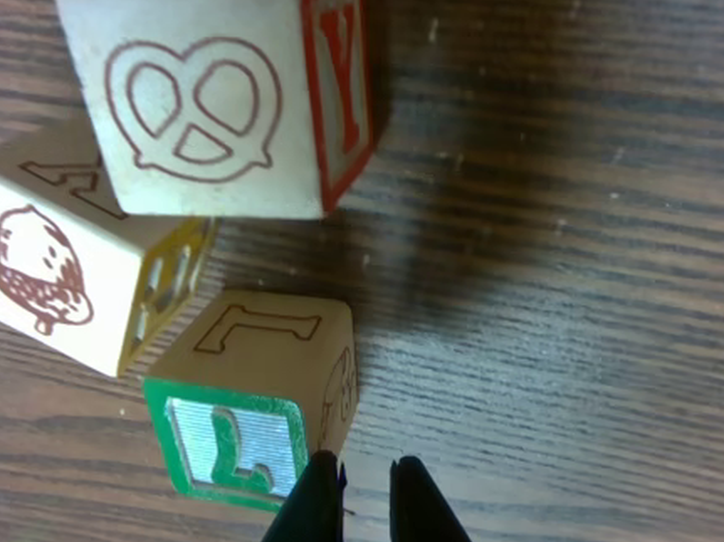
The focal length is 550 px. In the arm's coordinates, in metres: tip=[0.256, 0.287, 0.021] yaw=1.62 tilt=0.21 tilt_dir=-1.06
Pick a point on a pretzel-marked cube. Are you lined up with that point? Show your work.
Pretzel-marked cube: at (220, 64)
Going straight down, the gripper lands at: (405, 379)
Gap right in the image ~ -0.019 m
Gap up in the image ~ 0.069 m
Image right, in the arm's axes = (cos(yaw), sin(yaw)) = (cos(1.62), sin(1.62)) = (-0.049, 0.999)
Image up, in the arm's axes = (-sin(yaw), cos(yaw)) = (-0.999, -0.049)
Move = gap right * image right + gap up * image up = -0.019 * (-0.049, 0.999) + 0.069 * (-0.999, -0.049) = (-0.068, -0.022) m
Goal = tip + move = (0.256, 0.287) + (-0.068, -0.022) = (0.188, 0.265) m
Length of the move = sqrt((-0.068)**2 + (-0.022)**2) = 0.071 m
Lined up (within 0.02 m)? 0.071 >= 0.02, so no
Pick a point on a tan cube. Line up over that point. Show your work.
Tan cube: at (78, 271)
Going straight down, the gripper lands at: (405, 379)
Gap right in the image ~ -0.047 m
Gap up in the image ~ 0.038 m
Image right, in the arm's axes = (cos(yaw), sin(yaw)) = (cos(1.62), sin(1.62)) = (-0.049, 0.999)
Image up, in the arm's axes = (-sin(yaw), cos(yaw)) = (-0.999, -0.049)
Move = gap right * image right + gap up * image up = -0.047 * (-0.049, 0.999) + 0.038 * (-0.999, -0.049) = (-0.036, -0.049) m
Goal = tip + move = (0.256, 0.287) + (-0.036, -0.049) = (0.220, 0.238) m
Length of the move = sqrt((-0.036)**2 + (-0.049)**2) = 0.061 m
Lined up to begin with (within 0.02 m)? 0.061 >= 0.02, so no
